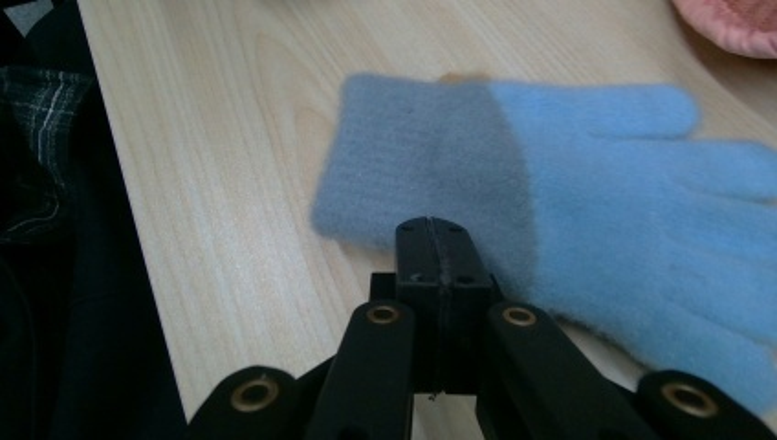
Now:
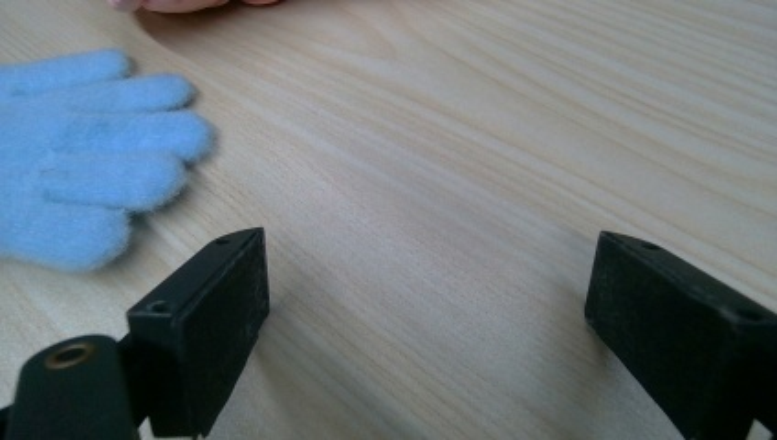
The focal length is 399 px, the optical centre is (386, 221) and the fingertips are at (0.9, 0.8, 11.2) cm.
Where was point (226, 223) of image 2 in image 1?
out of view
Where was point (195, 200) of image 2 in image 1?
out of view
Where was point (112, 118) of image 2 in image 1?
[720, 202]
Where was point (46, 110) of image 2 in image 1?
[642, 172]
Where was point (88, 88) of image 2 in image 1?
[674, 147]
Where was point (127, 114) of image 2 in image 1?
[734, 200]
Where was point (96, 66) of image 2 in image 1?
[669, 113]
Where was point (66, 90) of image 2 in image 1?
[652, 145]
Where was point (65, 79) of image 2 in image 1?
[639, 125]
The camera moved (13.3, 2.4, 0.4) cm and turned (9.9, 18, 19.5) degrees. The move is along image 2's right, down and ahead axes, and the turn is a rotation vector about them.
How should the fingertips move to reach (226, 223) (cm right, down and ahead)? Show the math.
In image 1: out of view, so can't triangulate
Estimated depth ≈ 11.6 cm
Right of the camera = (x - centre x) * depth / focal length = (226 - 386) * 11.6 / 399 = -4.7 cm
Down from the camera = (y - centre y) * depth / focal length = (223 - 221) * 11.6 / 399 = 0.1 cm
Offset = (right, down, depth) - fingertips = (-4.7, 0.1, 11.6) - (0.9, 0.8, 11.2) = (-5.6, -0.7, 0.4) cm
Between the fingers? no
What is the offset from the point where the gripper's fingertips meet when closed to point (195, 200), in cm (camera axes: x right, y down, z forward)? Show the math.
In image 1: out of view, so can't triangulate
Estimated depth ≈ 12.0 cm
Right of the camera = (x - centre x) * depth / focal length = (195 - 386) * 12.0 / 399 = -5.7 cm
Down from the camera = (y - centre y) * depth / focal length = (200 - 221) * 12.0 / 399 = -0.6 cm
Offset = (right, down, depth) - fingertips = (-5.7, -0.6, 12.0) - (0.9, 0.8, 11.2) = (-6.6, -1.4, 0.8) cm
Between the fingers? no
